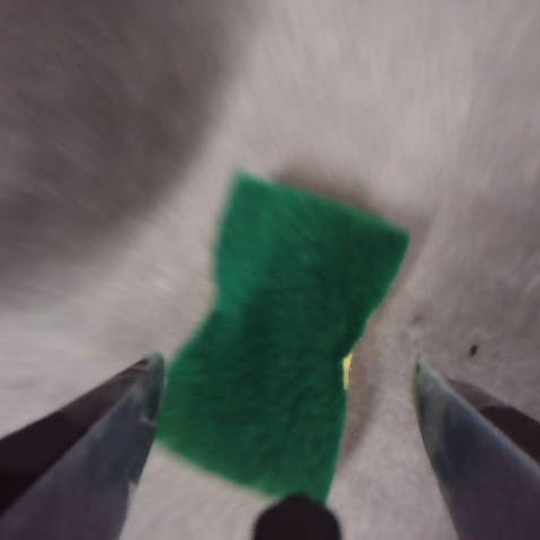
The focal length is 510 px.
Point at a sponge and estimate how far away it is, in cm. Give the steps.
Location: (253, 404)
Opposite edges: (233, 479), (323, 198)
Size in pixels = √((323 - 233)² + (479 - 198)²) = 295 px
Actual size ≈ 9.9 cm
Distance = focal length · actual size / size in pixels = 510 · 9.9 / 295 = 17.1 cm
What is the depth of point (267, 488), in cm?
16.5
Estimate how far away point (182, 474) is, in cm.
19.7
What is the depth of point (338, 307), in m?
0.175
